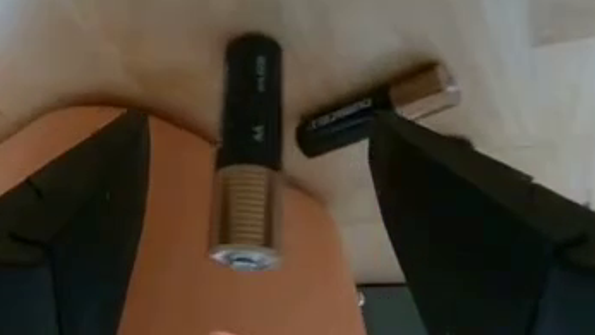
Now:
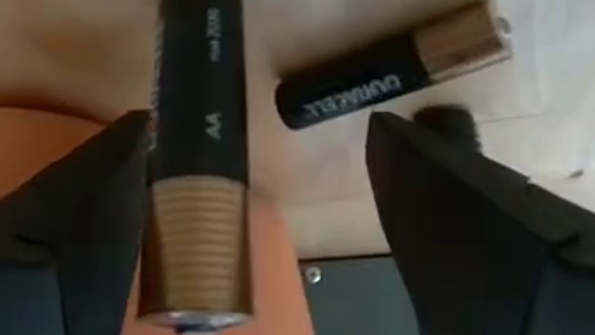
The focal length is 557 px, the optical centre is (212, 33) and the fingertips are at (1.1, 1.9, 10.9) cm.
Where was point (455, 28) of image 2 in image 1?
[415, 84]
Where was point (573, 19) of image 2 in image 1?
[536, 68]
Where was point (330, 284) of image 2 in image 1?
[372, 309]
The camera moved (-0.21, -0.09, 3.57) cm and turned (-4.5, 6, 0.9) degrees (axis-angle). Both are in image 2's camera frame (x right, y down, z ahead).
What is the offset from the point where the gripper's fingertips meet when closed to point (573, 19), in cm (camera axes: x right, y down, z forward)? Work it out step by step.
Match in image 1: (536, 68)
Lens distortion: small
Without the rotation = (536, 68) rotated by (4.5, -6, -0.9) degrees = (462, 19)
Disparity in x = 462 - 573 = -111 px
Pixels from centre = 462 - 212 = 250 px
Depth = (focal length * move right - pixels from centre * move ahead) / disparity = (557 * (-0.21) - 250 * 3.57) / (-111) = (-116.97 - 892.5) / (-111) = -1009.47 / (-111) = 9.1 cm
Right of the camera = (x - centre x) * depth / focal length = (573 - 212) * 9.1 / 557 = 5.9 cm
Down from the camera = (y - centre y) * depth / focal length = (19 - 33) * 9.1 / 557 = -0.2 cm
From the fingertips = (right, down, depth) - fingertips = (5.9, -0.2, 9.1) - (1.1, 1.9, 10.9) = (4.8, -2.1, -1.8) cm
If I closed now, would that point be between the fingertips? no
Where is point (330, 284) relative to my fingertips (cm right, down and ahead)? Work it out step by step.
Match in image 1: (372, 309)
Lens distortion: small
Without the rotation = (372, 309) rotated by (4.5, -6, -0.9) degrees = (310, 249)
Disparity in y = 249 - 284 = -35 px
Pixels from centre = 249 - 33 = 216 px
Depth = (focal length * move down - pixels from centre * move ahead) / disparity = (557 * (-0.09) - 216 * 3.57) / (-35) = (-50.13 - 771.12) / (-35) = -821.25 / (-35) = 23.5 cm
Right of the camera = (x - centre x) * depth / focal length = (330 - 212) * 23.5 / 557 = 5.0 cm
Down from the camera = (y - centre y) * depth / focal length = (284 - 33) * 23.5 / 557 = 10.6 cm
From the fingertips = (right, down, depth) - fingertips = (5.0, 10.6, 23.5) - (1.1, 1.9, 10.9) = (3.9, 8.7, 12.6) cm
If I closed now, would that point be between the fingertips? no
